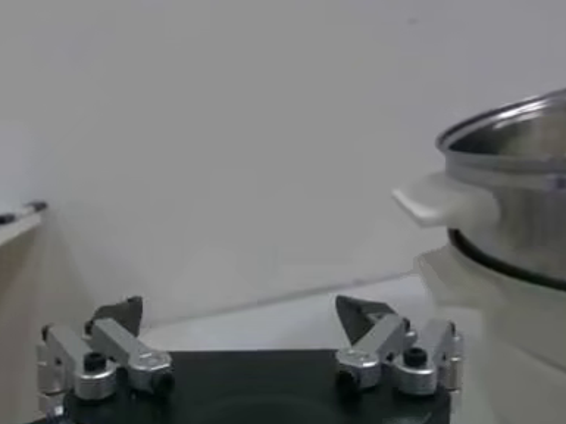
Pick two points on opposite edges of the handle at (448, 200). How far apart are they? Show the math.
Real span ≈ 6.8 cm
Edges: (394, 198), (495, 202)
Span in pixels = √((495 - 394)² + (202 - 198)²) = 101 px
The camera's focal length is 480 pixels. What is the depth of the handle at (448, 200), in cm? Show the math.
Distance from the camera = focal length · real span / span in pixels = 480 · 6.8 / 101 = 32.3 cm
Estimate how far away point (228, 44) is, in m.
0.625
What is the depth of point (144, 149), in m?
0.669
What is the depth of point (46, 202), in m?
0.705
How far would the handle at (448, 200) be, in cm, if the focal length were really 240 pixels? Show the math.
Distance from the camera = focal length · real span / span in pixels = 240 · 6.8 / 101 = 16.2 cm
